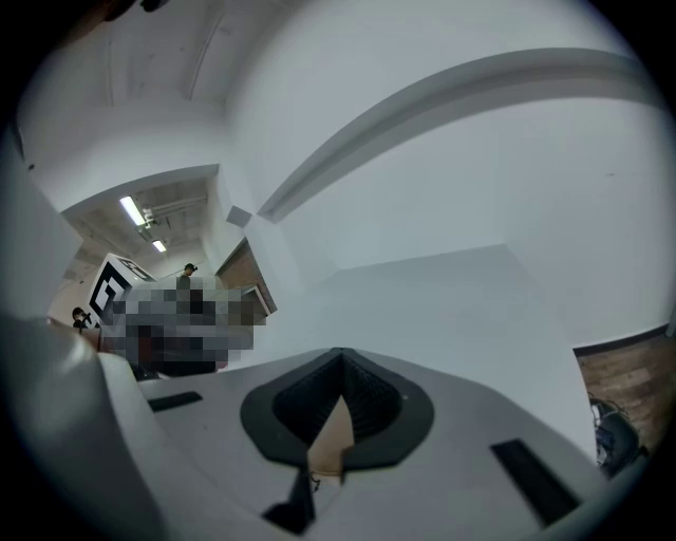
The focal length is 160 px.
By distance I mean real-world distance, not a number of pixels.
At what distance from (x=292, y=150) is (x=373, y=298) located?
1093 millimetres

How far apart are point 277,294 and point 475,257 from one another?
6.143 feet

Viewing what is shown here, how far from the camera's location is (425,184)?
696mm

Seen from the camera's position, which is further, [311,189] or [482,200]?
[311,189]

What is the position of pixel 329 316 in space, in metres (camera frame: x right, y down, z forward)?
(-0.042, 0.169, 0.594)

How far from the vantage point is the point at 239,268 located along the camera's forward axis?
10.554 feet

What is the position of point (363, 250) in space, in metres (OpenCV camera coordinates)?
(0.166, -0.148, 1.095)

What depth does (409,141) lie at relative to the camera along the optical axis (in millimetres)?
643

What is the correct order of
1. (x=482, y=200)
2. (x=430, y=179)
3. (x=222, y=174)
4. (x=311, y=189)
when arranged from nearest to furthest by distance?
(x=482, y=200) < (x=430, y=179) < (x=311, y=189) < (x=222, y=174)

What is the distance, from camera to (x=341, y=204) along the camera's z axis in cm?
105.5

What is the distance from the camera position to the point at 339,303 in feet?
2.192

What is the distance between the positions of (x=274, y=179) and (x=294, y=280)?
1043mm

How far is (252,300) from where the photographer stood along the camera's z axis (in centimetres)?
358.1

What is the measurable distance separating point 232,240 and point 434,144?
303.9 cm

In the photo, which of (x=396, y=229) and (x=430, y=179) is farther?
(x=396, y=229)

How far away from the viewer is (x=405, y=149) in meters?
0.676

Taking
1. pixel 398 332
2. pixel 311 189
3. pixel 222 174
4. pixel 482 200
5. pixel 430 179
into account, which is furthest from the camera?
pixel 222 174

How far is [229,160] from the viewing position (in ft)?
4.376

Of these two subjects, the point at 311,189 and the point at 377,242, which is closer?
the point at 377,242

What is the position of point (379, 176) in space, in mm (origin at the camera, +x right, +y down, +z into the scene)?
(227, -547, 823)

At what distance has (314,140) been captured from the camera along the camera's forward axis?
0.791 metres

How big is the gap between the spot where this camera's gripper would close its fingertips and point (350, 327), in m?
0.385

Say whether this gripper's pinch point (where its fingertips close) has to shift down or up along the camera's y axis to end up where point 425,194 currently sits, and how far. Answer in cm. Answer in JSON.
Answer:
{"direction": "up", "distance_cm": 45.0}

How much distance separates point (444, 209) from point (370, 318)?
0.659 metres

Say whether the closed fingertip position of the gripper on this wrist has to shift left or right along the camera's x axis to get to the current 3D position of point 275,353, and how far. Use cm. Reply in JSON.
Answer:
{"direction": "left", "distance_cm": 20.3}

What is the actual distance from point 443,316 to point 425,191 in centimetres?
66.0

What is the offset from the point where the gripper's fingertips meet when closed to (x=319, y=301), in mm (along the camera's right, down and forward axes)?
(-95, 93, 673)
